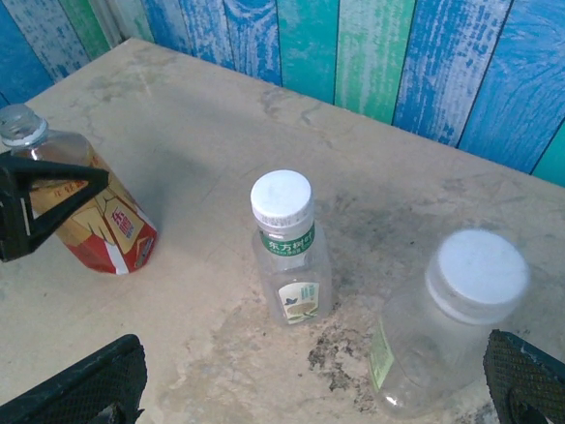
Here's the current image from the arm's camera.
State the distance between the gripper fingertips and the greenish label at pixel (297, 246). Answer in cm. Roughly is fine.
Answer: 17 centimeters.
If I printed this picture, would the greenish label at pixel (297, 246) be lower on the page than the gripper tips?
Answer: No.
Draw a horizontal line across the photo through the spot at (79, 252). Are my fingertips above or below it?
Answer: In the photo, the fingertips are below the spot at (79, 252).
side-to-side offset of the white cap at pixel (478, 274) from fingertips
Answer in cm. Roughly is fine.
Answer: Right: 7 centimeters.
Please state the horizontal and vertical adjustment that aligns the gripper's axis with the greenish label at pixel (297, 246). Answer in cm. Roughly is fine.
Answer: Left: 1 centimeter, down: 6 centimeters.
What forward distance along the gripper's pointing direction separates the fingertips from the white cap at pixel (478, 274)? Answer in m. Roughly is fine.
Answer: 0.06 meters.
